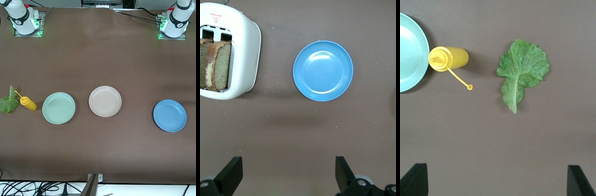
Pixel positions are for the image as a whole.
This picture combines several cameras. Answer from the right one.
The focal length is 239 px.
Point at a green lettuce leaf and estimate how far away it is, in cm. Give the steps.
Location: (522, 66)
Edges: (502, 93), (538, 47)
Apparent span = sqrt((538 - 502)**2 + (93 - 47)**2) = 58 px
Actual span ~ 14.2 cm
Distance from the camera = focal length * actual span / apparent span = 239 * 14.2 / 58 = 58.5 cm
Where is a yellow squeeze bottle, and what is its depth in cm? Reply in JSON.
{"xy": [449, 58], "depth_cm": 44.4}
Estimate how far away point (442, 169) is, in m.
0.638
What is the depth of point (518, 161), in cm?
62.7
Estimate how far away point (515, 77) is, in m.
0.574
